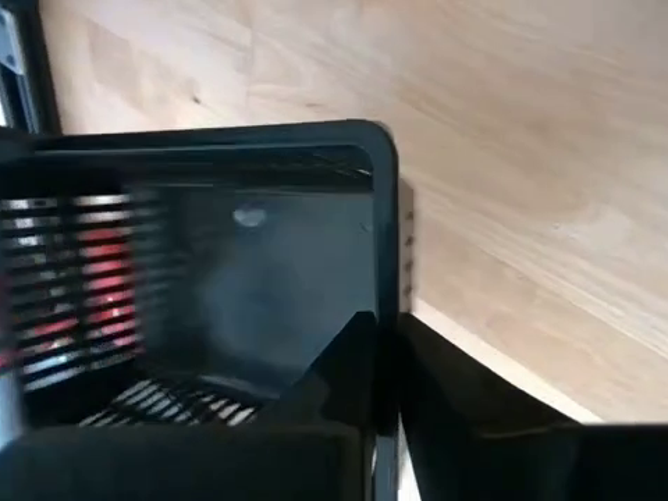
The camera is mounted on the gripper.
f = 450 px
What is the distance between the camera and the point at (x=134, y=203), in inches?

7.4 in

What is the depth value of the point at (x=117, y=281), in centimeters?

18.8 cm

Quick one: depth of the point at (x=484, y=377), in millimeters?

69 mm

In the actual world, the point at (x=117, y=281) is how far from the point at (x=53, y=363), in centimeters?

3.8 cm

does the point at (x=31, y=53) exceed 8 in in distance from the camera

yes

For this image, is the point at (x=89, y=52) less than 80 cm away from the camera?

yes

